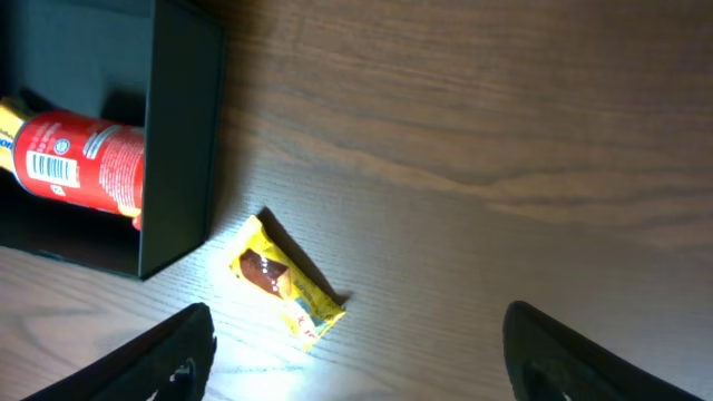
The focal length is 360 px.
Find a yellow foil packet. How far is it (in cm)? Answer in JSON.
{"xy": [275, 280], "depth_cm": 28.7}
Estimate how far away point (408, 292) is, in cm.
30.0
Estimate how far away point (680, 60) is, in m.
0.24
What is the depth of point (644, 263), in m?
0.27
